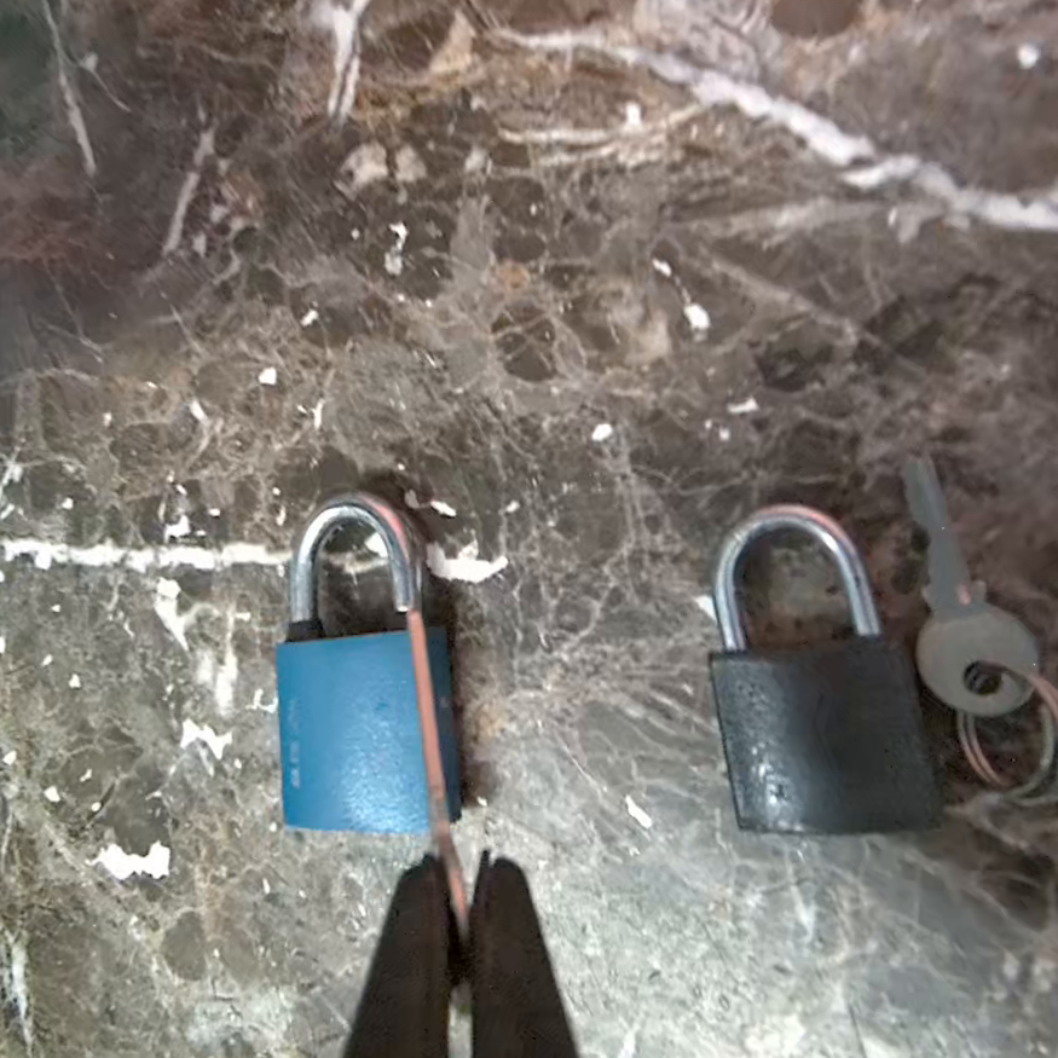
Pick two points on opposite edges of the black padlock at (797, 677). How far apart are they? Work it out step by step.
Real span ≈ 3.1 cm
Edge pixels: (713, 694), (904, 656)
Span in pixels = √((904 - 713)² + (694 - 656)²) = 195 px
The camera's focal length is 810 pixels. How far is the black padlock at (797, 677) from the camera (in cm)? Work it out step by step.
Distance from the camera = focal length · real span / span in pixels = 810 · 3.1 / 195 = 12.9 cm
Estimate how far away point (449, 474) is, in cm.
19.1
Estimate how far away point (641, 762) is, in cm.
16.0
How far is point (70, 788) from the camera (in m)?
0.252
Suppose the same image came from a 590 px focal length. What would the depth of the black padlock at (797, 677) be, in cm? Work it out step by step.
Distance from the camera = focal length · real span / span in pixels = 590 · 3.1 / 195 = 9.4 cm
